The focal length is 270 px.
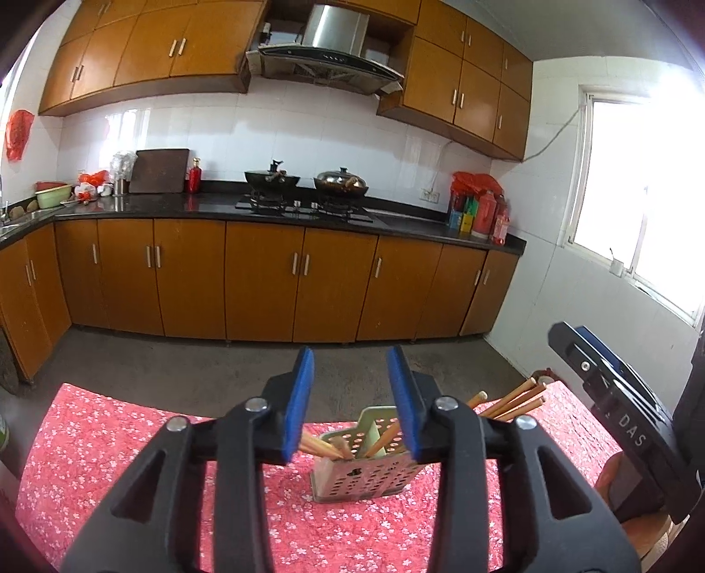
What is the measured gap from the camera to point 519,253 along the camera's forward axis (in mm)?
1694

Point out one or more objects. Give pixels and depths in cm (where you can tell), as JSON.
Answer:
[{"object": "red floral cloth", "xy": [110, 449]}, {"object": "grey floor", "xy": [176, 366], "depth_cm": 113.9}, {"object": "pale green perforated utensil holder", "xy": [361, 478], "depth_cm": 24.2}, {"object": "dark counter", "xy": [212, 207], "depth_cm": 115.4}]

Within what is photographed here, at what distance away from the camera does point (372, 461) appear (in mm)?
221

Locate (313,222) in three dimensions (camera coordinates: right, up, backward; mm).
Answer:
(-180, 306, -1237)

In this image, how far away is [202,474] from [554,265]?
1.985 meters

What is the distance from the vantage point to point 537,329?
1558mm

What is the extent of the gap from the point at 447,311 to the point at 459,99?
141.5cm

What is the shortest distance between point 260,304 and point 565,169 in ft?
6.950

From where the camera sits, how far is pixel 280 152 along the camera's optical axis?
1532 millimetres

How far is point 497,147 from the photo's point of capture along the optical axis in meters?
1.558

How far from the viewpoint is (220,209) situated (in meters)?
1.146

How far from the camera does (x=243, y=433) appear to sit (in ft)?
0.224

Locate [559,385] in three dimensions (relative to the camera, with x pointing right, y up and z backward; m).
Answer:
(0.610, -0.286, -0.583)

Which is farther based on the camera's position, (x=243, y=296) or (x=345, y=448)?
(x=243, y=296)

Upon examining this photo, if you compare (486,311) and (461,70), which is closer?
(461,70)

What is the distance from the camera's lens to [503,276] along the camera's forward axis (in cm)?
175.5

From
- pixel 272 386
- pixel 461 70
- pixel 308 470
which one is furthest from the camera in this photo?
pixel 461 70

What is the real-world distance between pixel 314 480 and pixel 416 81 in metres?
1.778
